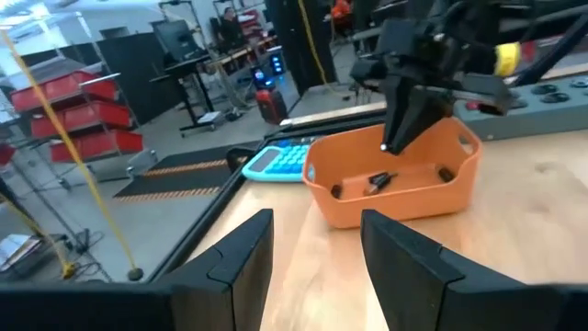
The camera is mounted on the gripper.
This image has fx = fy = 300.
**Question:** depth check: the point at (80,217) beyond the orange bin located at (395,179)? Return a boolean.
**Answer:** true

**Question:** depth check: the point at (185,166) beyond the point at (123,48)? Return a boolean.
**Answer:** false

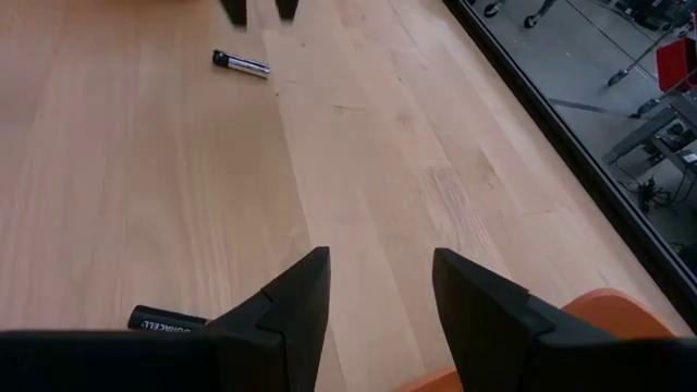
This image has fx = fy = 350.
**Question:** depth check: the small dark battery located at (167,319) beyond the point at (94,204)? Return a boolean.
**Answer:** false

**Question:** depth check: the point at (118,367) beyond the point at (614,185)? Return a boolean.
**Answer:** false

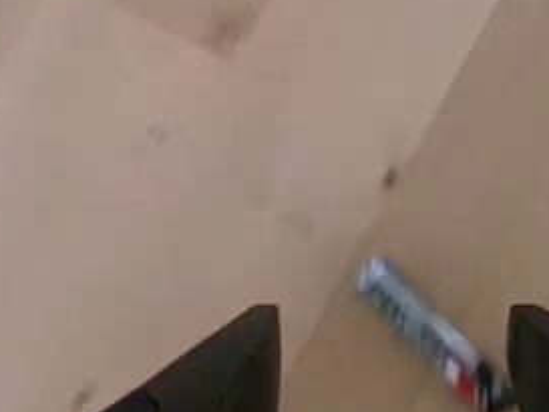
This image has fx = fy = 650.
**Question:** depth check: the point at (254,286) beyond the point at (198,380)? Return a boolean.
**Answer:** true

